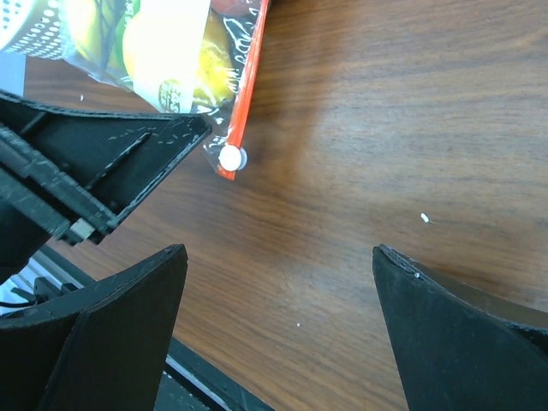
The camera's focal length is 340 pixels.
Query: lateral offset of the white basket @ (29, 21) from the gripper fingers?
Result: Left by 23.5 centimeters
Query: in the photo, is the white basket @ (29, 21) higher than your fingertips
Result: Yes
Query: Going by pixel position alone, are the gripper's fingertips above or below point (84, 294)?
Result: Above
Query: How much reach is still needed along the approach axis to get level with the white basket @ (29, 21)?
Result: Approx. 25.4 centimeters
